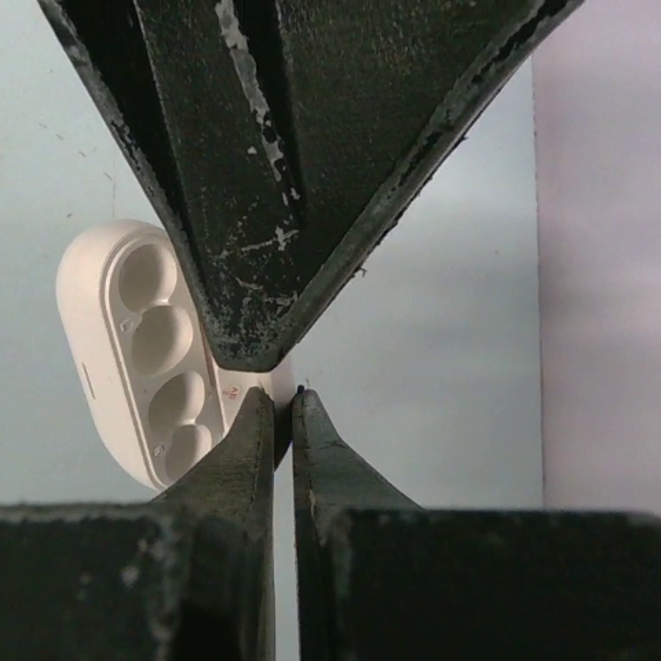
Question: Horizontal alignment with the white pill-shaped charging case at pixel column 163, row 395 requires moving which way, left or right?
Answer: Left.

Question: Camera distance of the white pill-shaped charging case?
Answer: 13.5 centimetres.

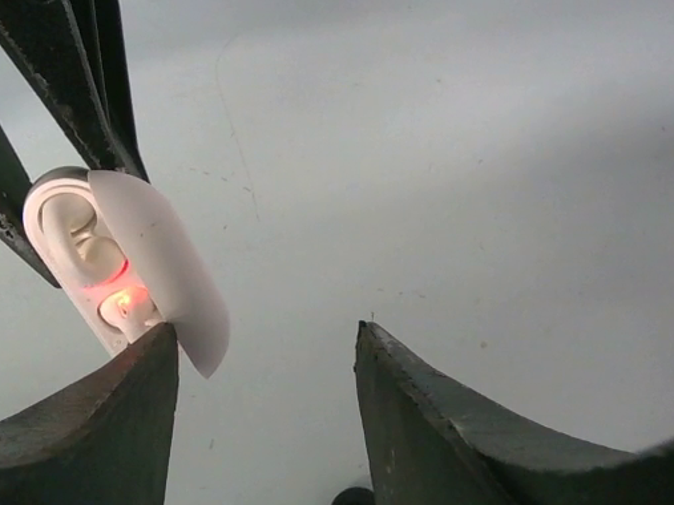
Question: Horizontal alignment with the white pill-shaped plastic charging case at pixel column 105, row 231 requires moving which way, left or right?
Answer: Left.

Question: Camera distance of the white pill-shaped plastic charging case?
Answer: 15.0 centimetres.

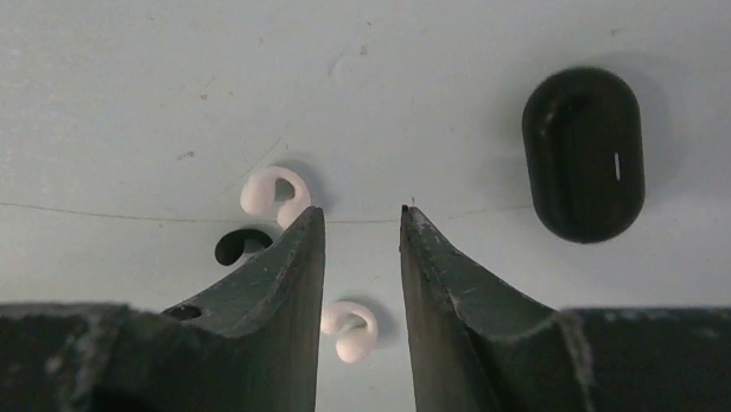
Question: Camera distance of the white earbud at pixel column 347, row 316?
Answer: 22.9 centimetres.

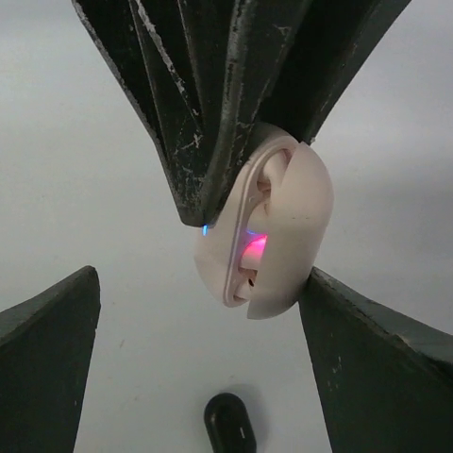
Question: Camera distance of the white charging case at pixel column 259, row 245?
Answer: 12.1 centimetres.

